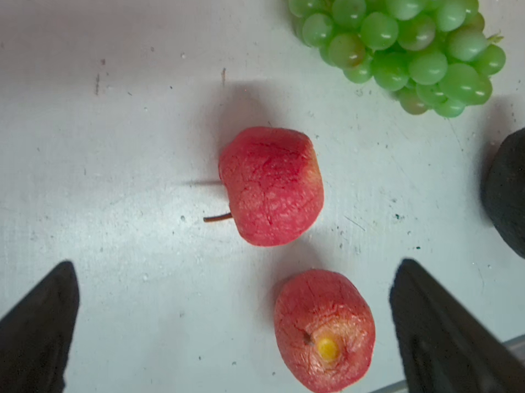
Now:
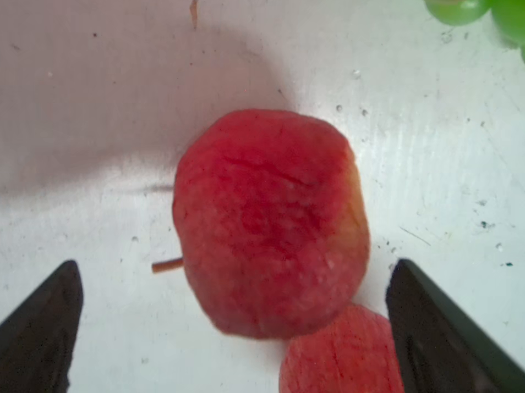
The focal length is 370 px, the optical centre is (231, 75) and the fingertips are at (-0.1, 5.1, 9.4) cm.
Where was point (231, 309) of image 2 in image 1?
[257, 219]
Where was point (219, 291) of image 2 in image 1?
[247, 214]
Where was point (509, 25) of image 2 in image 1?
[381, 81]
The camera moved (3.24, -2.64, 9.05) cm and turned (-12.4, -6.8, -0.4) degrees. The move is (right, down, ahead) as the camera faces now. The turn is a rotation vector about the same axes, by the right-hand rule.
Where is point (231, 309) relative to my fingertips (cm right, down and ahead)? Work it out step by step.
In image 1: (257, 219)
Lens distortion: small
Without the rotation = (257, 219) rotated by (12.4, 6.8, 0.4) degrees = (298, 134)
Shift in y = 134 - 309 = -175 px
Pixels from centre = 134 - 75 = 59 px
Depth = (focal length · move down - pixels from centre · move ahead) / shift = (370 · (-2.64) - 59 · 9.05) / (-175) = (-976.8 - 533.95) / (-175) = -1510.75 / (-175) = 8.6 cm
Right of the camera ≈ 0.0 cm
Down from the camera ≈ 5.1 cm
From the fingertips = (right, down, depth) - fingertips = (0.0, 5.1, 8.6) - (-0.1, 5.1, 9.4) = (0.1, 0.0, -0.8) cm
Between the fingers? yes
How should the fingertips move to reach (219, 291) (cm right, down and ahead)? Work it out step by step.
In image 1: (247, 214)
Lens distortion: small
Without the rotation = (247, 214) rotated by (12.4, 6.8, 0.4) degrees = (289, 129)
Shift in y = 129 - 291 = -162 px
Pixels from centre = 129 - 75 = 54 px
Depth = (focal length · move down - pixels from centre · move ahead) / shift = (370 · (-2.64) - 54 · 9.05) / (-162) = (-976.8 - 488.7) / (-162) = -1465.5 / (-162) = 9.0 cm
Right of the camera ≈ -0.3 cm
Down from the camera ≈ 5.0 cm
From the fingertips = (right, down, depth) - fingertips = (-0.3, 5.0, 9.0) - (-0.1, 5.1, 9.4) = (-0.2, -0.1, -0.4) cm
Between the fingers? yes
